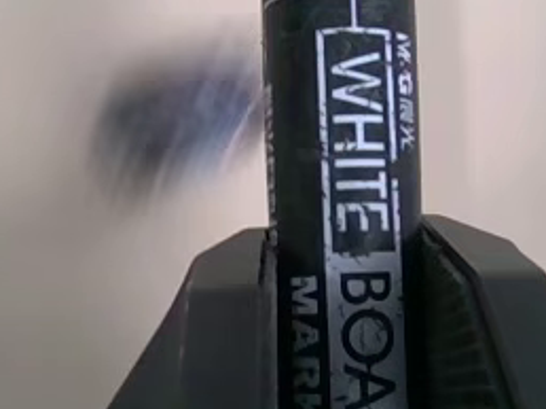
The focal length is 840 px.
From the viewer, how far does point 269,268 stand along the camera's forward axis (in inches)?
3.40

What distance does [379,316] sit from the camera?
0.08 meters

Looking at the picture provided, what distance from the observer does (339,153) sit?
8.7cm

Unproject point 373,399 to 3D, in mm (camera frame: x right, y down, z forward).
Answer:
(10, 19, 83)

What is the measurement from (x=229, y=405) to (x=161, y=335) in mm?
11

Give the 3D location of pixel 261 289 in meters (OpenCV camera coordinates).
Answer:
(-0.001, 0.008, 0.078)

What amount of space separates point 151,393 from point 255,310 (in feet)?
0.04

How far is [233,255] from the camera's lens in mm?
86

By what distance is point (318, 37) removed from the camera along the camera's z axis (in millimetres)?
88

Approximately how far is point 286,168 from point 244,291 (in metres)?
0.02

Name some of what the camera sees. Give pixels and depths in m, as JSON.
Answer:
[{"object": "red marker", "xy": [335, 206], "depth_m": 0.086}]

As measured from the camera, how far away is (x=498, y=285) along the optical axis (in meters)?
0.07

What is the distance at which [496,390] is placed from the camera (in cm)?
6.6

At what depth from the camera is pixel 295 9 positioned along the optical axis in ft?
0.29
